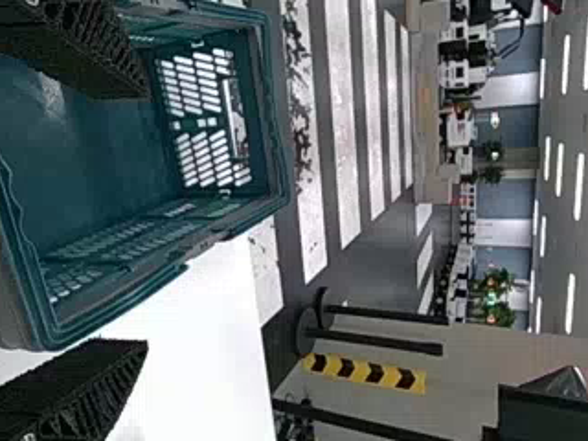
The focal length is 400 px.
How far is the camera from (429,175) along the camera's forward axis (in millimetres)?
6722

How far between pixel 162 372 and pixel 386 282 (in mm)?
4597

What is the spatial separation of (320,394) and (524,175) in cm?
1299.6

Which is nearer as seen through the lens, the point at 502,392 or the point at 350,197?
the point at 502,392

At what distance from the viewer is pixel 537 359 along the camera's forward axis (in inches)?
96.94

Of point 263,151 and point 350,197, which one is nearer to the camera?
point 263,151

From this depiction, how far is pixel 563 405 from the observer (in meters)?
1.43

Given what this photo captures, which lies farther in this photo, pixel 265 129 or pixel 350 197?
pixel 350 197

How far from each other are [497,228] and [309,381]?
1300.7cm

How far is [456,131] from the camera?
8.43 m

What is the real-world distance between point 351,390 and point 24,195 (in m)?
2.56

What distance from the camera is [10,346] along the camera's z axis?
21.6 cm

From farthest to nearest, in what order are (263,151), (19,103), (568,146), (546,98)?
1. (546,98)
2. (568,146)
3. (263,151)
4. (19,103)

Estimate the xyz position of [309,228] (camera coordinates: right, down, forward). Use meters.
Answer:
(0.109, 0.057, 2.755)

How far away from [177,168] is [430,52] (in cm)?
748.7

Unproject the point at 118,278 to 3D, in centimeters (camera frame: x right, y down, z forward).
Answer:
(-12.2, 4.0, 27.8)

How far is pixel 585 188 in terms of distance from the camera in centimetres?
683.9

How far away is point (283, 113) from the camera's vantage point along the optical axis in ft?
7.73

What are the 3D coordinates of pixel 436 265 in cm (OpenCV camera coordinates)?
(332.6, 105.2, 924.9)

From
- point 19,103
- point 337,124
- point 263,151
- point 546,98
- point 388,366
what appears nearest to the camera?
point 19,103

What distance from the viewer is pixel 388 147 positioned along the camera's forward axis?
4748 mm

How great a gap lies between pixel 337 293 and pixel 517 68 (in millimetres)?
12730

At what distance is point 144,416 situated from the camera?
0.48m
